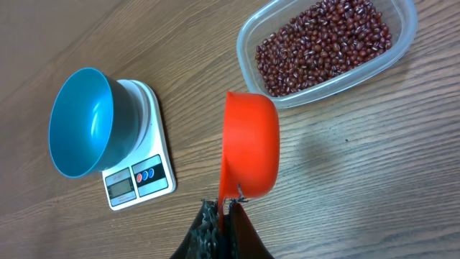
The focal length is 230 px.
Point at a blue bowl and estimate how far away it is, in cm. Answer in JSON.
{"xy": [95, 114], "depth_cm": 42.1}
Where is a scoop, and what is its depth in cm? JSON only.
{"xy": [248, 139], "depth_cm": 9.4}
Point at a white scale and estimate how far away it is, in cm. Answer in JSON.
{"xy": [139, 180], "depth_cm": 38.8}
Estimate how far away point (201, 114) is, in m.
0.369
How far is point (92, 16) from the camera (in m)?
0.541
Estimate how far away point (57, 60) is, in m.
0.623
